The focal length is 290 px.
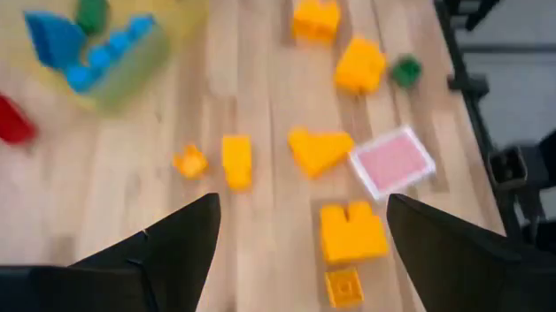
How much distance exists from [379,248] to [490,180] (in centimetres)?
18.8

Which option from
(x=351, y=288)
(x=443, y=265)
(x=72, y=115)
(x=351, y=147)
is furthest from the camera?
(x=72, y=115)

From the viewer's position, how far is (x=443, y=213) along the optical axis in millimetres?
85

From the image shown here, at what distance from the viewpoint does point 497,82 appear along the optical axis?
4.721ft

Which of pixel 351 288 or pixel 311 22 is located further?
pixel 311 22

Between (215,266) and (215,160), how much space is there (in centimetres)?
12.4

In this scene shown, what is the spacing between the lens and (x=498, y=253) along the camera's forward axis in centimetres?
6.1

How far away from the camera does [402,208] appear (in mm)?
95

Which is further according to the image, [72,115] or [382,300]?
[72,115]

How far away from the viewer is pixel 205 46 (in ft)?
1.375

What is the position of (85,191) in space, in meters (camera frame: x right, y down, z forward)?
(-0.227, 0.042, 0.338)

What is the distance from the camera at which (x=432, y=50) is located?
43.0cm

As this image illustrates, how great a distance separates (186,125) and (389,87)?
0.283 meters

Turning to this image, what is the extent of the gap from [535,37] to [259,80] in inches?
76.13

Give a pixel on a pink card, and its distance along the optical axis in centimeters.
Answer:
(392, 162), 34.7 centimeters

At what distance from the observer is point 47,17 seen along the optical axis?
1.138ft

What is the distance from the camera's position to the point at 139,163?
1.155 ft

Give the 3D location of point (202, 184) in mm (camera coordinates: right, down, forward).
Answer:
(-91, 34, 346)
